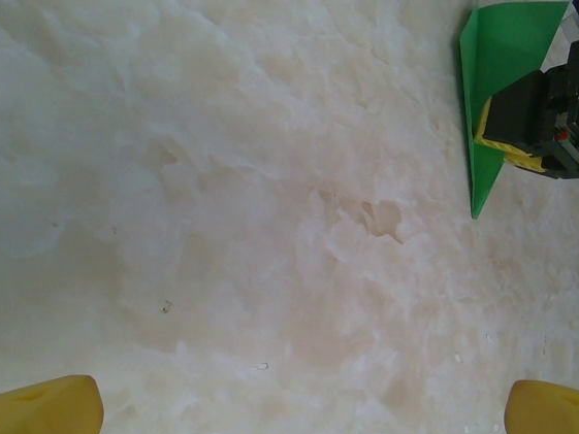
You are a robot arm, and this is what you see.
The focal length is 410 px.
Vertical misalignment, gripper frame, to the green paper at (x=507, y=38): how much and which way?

8.5 centimeters up.

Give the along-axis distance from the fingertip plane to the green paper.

~32.3 centimeters.

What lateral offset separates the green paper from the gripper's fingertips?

17.5 centimeters right.

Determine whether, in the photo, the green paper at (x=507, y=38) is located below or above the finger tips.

Above.

